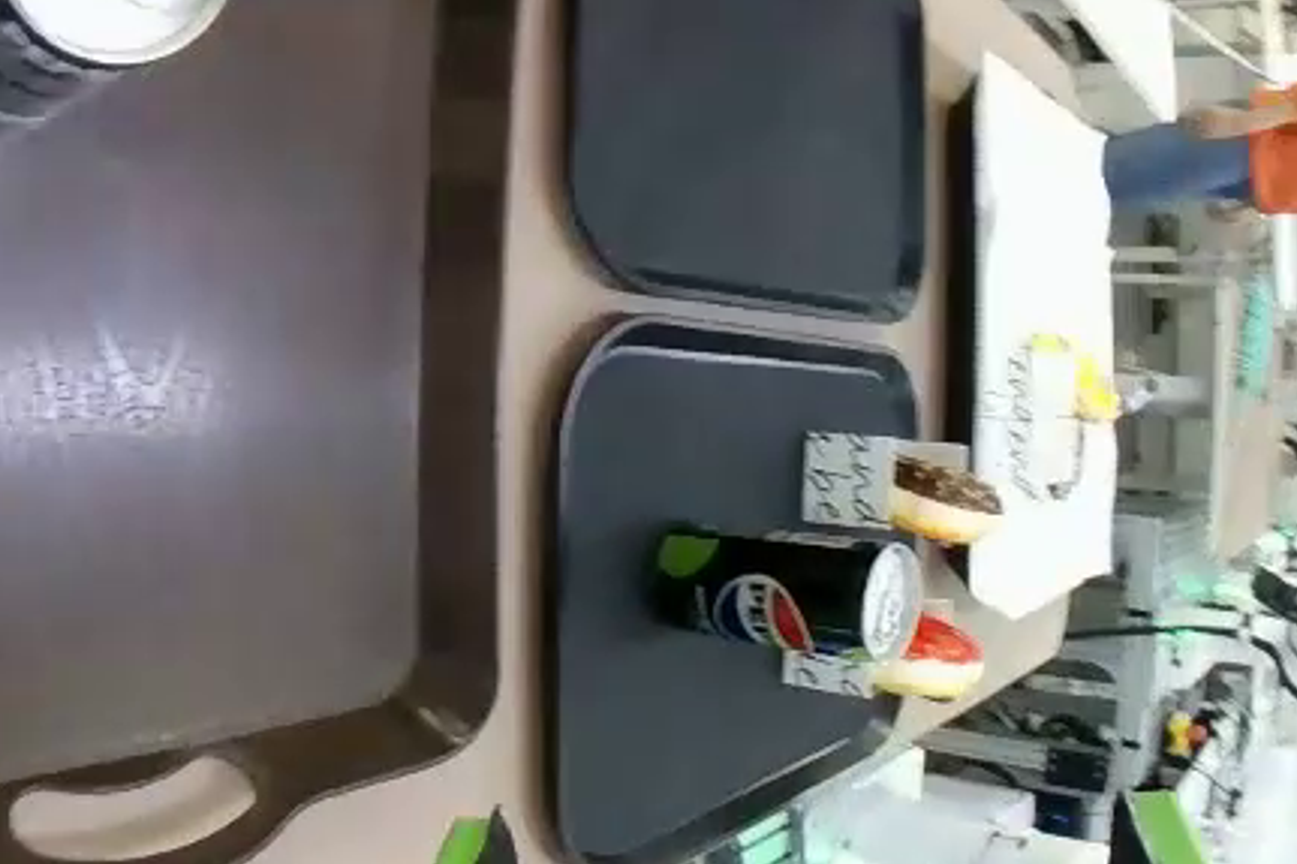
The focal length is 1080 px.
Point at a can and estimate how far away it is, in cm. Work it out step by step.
Pixel: (798, 594)
Endpoints: (657, 579), (918, 605)
Size in the image = √((918 − 657)² + (605 − 579)²) = 262 px
Actual size ≈ 11.9 cm
Depth = focal length × actual size / size in the image = 1080 × 11.9 / 262 = 49.1 cm
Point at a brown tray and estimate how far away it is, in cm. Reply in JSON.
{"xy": [142, 519], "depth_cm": 28.6}
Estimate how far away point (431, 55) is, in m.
0.358
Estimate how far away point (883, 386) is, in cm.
69.2
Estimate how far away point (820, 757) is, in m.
0.665
